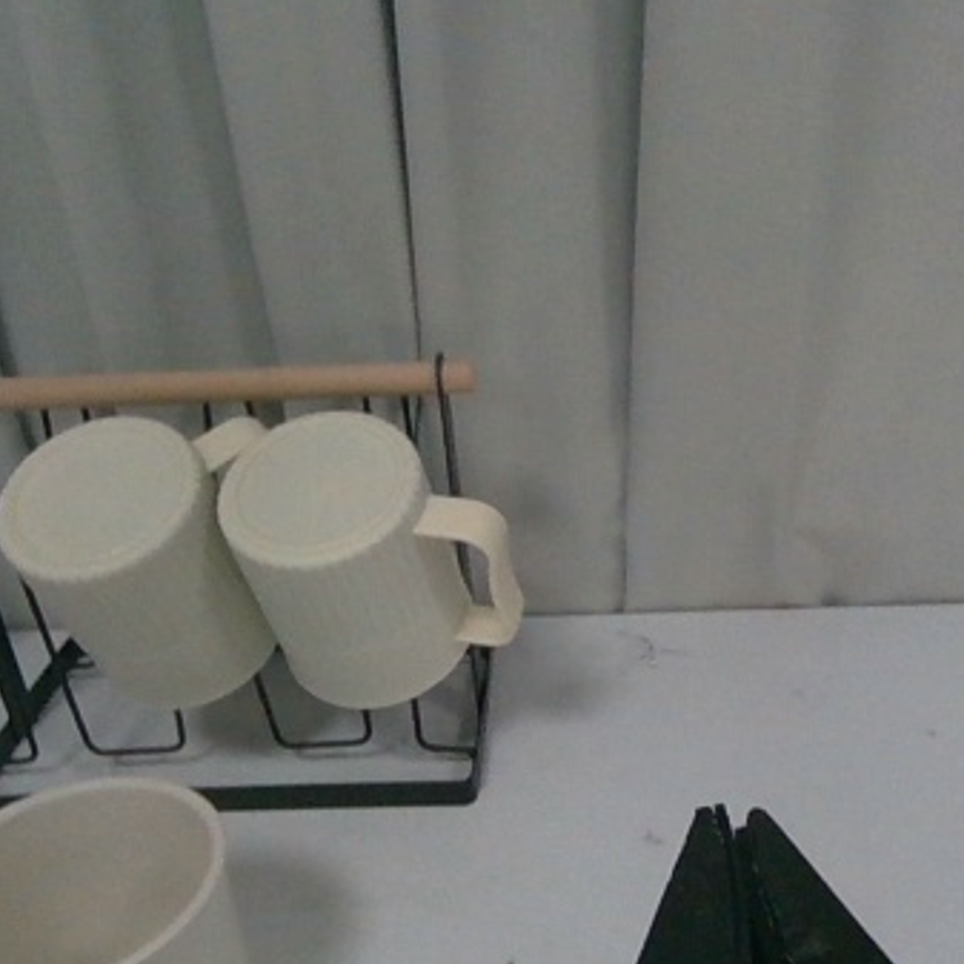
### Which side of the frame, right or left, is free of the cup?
Right

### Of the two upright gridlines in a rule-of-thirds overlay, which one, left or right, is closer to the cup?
Left

